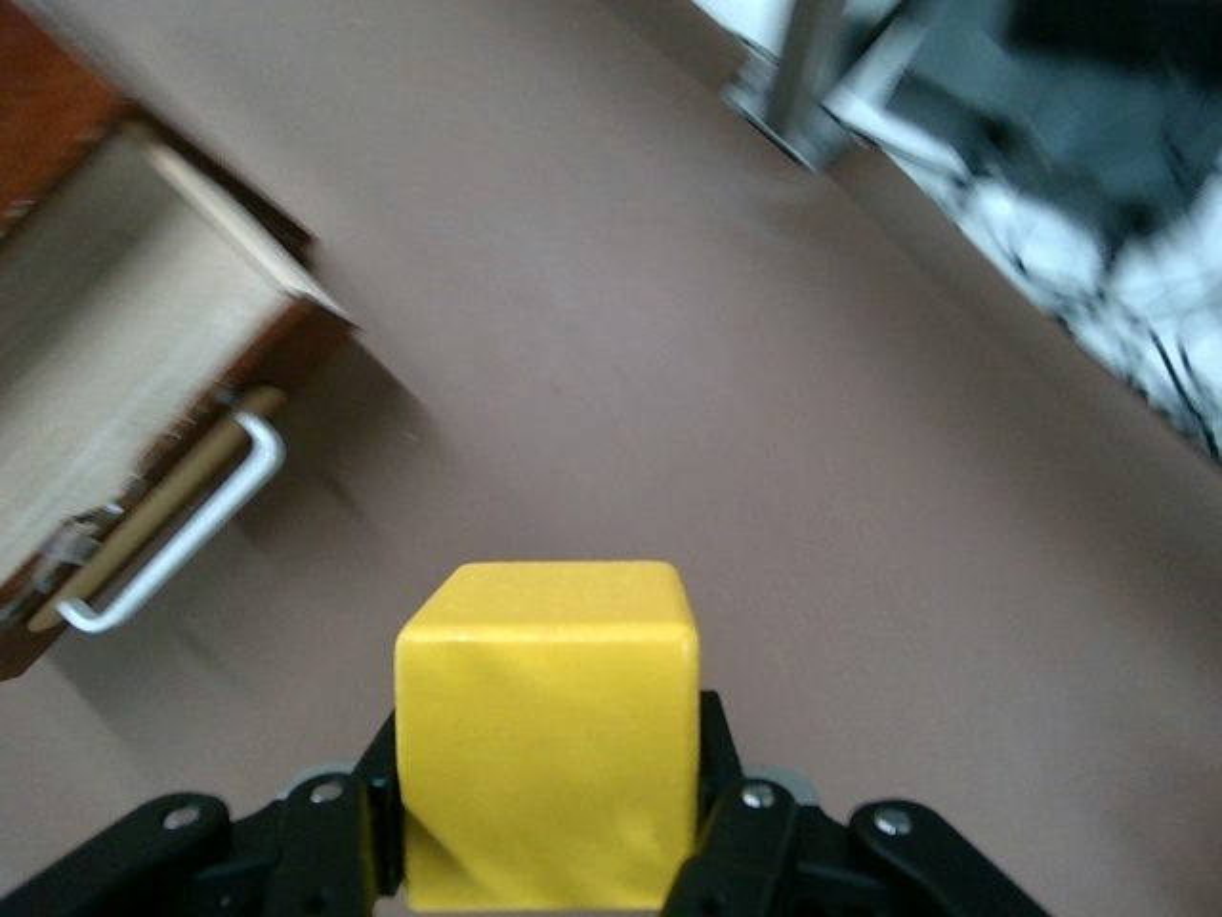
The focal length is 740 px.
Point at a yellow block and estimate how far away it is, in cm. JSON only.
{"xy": [548, 677], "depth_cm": 11.9}
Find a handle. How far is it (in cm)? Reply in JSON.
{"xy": [256, 469], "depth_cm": 45.1}
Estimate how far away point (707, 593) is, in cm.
56.1
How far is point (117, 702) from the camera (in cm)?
58.6
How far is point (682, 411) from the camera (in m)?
0.574
